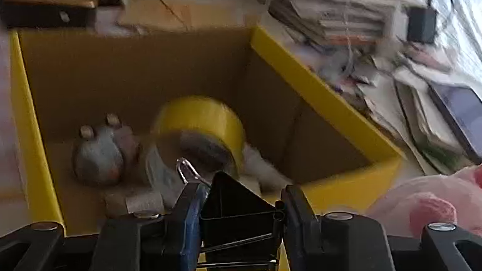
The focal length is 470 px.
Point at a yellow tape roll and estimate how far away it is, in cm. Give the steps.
Position in the image: (203, 116)
Edges: (161, 108), (243, 143)
Size in the image = sqrt((243 - 161)^2 + (143 - 108)^2) = 89 px
Physical size ≈ 7.2 cm
Depth = focal length * physical size / size in the image = 470 * 7.2 / 89 = 38.0 cm
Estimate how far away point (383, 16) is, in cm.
77.2
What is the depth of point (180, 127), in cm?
34.9
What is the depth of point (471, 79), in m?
0.71
